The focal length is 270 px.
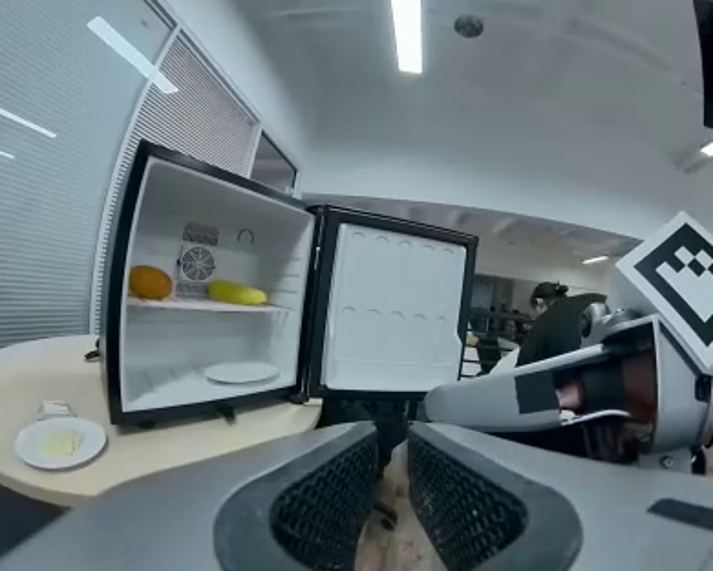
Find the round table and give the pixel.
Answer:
[2,401]

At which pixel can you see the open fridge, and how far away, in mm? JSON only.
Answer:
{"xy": [260, 333], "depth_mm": 726}

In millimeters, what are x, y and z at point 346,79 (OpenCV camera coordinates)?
(-170, -2416, 2812)

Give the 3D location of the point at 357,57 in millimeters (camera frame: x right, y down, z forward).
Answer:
(-49, -2440, 2468)

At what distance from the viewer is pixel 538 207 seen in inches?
94.61

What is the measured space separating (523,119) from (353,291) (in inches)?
124.37

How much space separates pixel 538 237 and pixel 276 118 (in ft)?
12.143

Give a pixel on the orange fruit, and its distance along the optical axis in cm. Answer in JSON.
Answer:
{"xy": [150, 284], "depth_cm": 47.4}

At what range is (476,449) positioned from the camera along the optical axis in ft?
0.246

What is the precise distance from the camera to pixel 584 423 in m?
0.103

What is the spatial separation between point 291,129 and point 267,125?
0.410m

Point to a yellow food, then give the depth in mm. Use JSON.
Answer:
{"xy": [236, 295], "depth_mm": 639}

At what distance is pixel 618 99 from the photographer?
190.3cm

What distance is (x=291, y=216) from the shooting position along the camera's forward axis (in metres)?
0.646

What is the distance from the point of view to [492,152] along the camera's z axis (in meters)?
2.524

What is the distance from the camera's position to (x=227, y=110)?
1793mm

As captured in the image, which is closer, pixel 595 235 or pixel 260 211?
pixel 260 211

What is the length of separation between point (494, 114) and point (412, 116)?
0.924 meters

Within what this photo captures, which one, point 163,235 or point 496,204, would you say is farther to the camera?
point 496,204

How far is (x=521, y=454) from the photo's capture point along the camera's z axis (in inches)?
2.67

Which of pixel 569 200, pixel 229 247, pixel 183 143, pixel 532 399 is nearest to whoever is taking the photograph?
pixel 532 399
